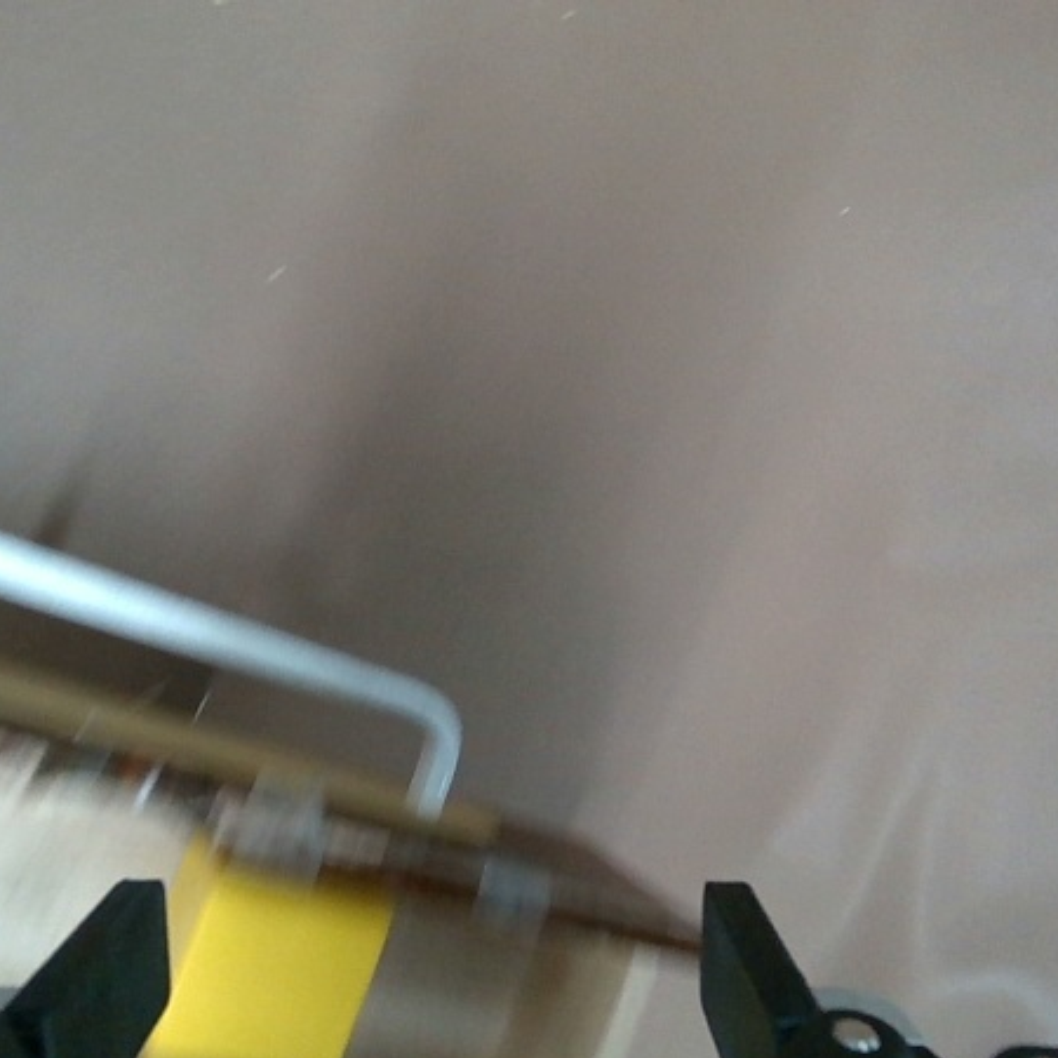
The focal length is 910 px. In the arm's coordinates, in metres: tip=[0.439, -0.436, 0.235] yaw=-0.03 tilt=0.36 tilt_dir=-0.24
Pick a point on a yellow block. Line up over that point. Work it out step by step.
Yellow block: pixel (273, 990)
Where the gripper would land: (270, 637)
Gap right in the picture ≈ -0.021 m
Gap up in the picture ≈ -0.065 m
Picture right, in the arm's axes = (cos(yaw), sin(yaw)) = (cos(-0.03), sin(-0.03)) = (1.000, -0.030)
Picture up, in the arm's axes = (-sin(yaw), cos(yaw)) = (0.030, 1.000)
Move = gap right * picture right + gap up * picture up = -0.021 * (1.000, -0.030) + (-0.065) * (0.030, 1.000) = (-0.023, -0.064) m
Goal = tip + move = (0.439, -0.436) + (-0.023, -0.064) = (0.416, -0.500) m
Distance to move = sqrt((-0.023)^2 + (-0.064)^2) = 0.068 m
Already lined up (within 0.02 m)? 0.068 >= 0.02, so no
